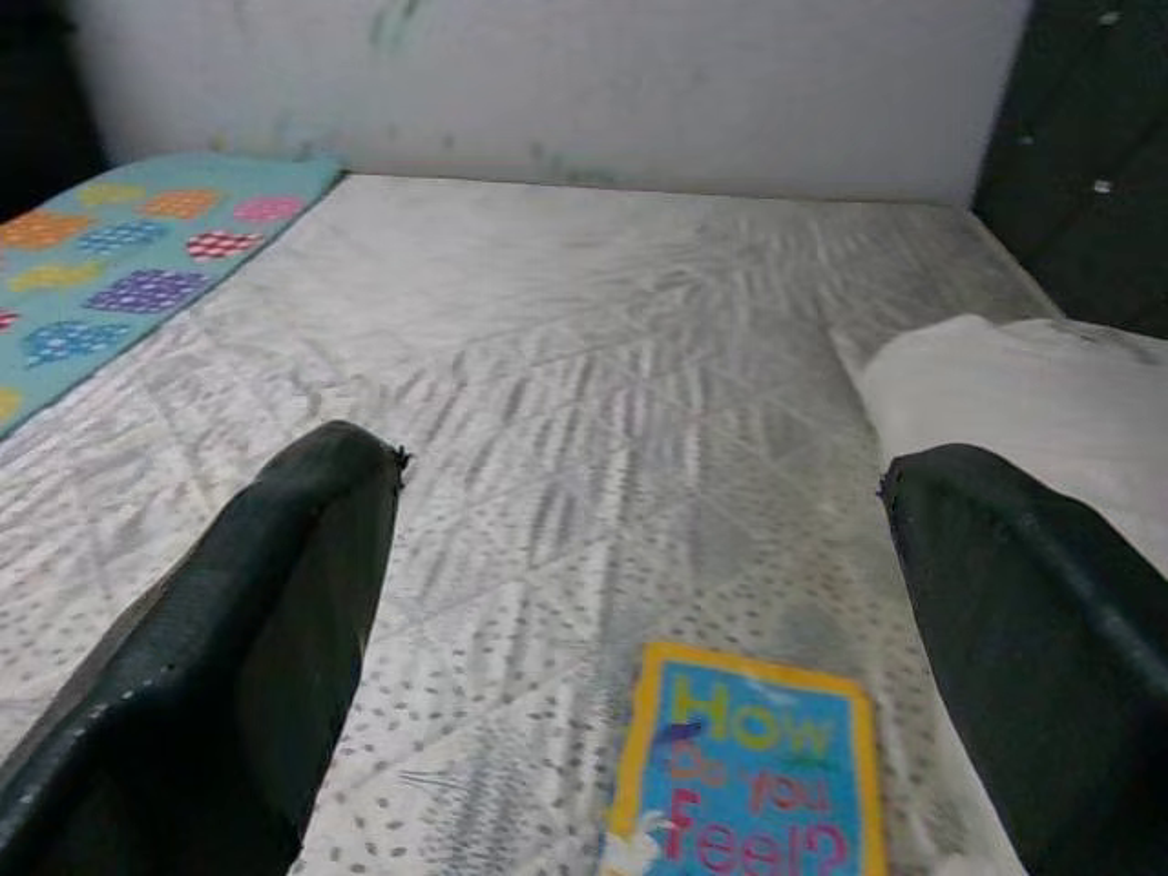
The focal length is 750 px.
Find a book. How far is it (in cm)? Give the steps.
Pixel: (750, 767)
Endpoints: (621, 759), (876, 759)
Apparent size = 876 − 621 = 255 px
Physical size ≈ 16.5 cm
Distance = focal length × physical size / apparent size = 750 × 16.5 / 255 = 48.5 cm
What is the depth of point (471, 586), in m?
0.601
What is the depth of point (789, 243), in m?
1.210
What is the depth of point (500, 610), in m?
0.582
